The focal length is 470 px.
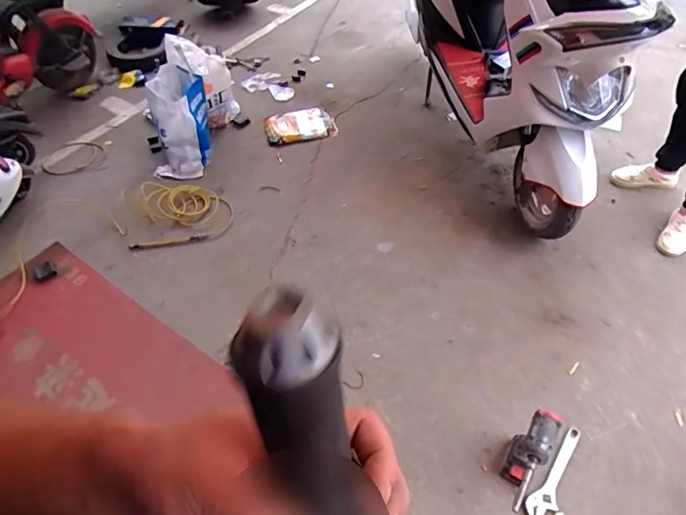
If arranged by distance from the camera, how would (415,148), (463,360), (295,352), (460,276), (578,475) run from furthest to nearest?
1. (415,148)
2. (460,276)
3. (463,360)
4. (578,475)
5. (295,352)

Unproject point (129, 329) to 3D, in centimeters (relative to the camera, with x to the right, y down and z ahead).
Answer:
(-66.3, 22.4, 145.4)

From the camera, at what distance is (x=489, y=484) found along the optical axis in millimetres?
1204

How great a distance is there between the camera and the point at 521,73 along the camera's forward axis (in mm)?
1165

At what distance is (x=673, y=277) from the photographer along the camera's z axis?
143.6 centimetres

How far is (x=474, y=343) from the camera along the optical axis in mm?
1422

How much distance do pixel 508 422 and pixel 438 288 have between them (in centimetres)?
46.2

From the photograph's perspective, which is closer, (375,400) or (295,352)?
(295,352)

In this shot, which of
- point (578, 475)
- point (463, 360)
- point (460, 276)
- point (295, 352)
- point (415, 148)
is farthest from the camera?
point (415, 148)

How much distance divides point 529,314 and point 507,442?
1.285 ft

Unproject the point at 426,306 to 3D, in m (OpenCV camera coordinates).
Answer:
(0.272, 0.159, 1.514)

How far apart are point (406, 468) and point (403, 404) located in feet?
0.567

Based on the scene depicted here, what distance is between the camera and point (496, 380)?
4.442 feet

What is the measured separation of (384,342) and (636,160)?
1.166 metres

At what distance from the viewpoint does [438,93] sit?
188.1 cm

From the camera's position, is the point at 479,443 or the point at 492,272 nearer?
the point at 479,443

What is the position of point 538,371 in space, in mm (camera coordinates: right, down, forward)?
(564, 329, 1341)

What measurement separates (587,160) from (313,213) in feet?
2.885

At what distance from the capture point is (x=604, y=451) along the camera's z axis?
4.015 feet

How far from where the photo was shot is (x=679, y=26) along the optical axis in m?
1.900

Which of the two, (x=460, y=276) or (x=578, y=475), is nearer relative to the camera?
(x=578, y=475)

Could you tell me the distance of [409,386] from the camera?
1.384 meters

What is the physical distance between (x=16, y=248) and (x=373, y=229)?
116.1cm
